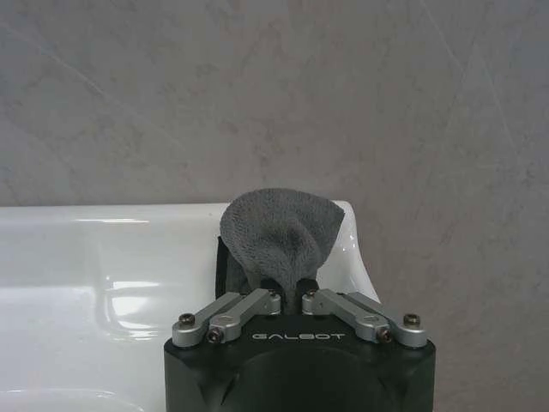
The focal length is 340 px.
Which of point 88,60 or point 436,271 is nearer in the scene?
point 88,60

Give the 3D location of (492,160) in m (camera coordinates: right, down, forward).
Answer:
(0.186, -0.039, 0.280)

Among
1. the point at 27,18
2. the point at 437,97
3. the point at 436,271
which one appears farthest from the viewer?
the point at 436,271

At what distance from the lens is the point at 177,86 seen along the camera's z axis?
22.4 centimetres

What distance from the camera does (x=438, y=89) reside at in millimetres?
240

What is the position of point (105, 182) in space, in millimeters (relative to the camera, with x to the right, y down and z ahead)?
(-130, -20, 262)

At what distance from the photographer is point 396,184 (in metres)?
0.287

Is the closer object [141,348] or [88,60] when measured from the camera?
[88,60]

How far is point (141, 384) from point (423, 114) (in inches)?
11.21

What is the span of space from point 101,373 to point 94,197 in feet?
0.438

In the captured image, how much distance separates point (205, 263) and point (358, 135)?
16.3 centimetres

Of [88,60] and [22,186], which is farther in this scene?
[22,186]

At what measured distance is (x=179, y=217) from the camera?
10.98 inches

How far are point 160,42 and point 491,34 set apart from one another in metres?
0.215

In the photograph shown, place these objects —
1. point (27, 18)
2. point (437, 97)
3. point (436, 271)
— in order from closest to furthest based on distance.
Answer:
1. point (27, 18)
2. point (437, 97)
3. point (436, 271)

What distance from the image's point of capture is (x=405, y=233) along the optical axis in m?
0.323

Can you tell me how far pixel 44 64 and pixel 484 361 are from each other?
62.9cm

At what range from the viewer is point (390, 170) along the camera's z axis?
0.277 m

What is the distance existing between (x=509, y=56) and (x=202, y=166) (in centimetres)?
23.1

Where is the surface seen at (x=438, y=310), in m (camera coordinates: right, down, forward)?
(0.204, 0.125, 0.406)

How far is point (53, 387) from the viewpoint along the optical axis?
0.235 meters

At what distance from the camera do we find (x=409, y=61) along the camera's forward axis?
227mm

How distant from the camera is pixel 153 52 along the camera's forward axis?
0.210 m
